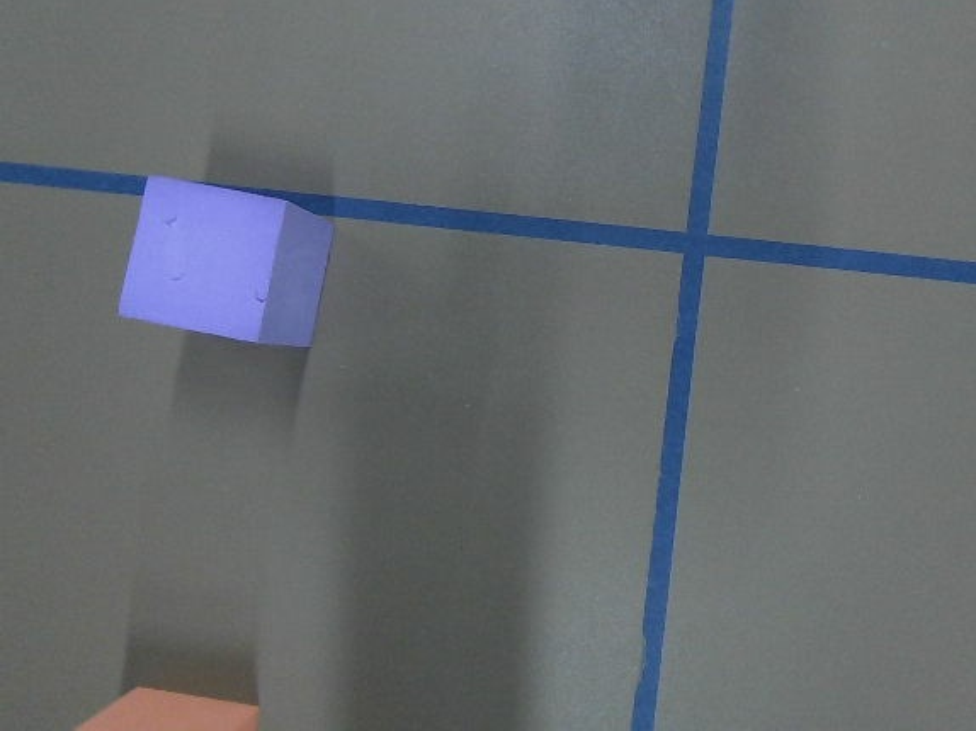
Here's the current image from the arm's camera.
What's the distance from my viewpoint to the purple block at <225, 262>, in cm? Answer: 32.4 centimetres or so.
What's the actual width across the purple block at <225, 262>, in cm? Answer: 8.1 centimetres or so.
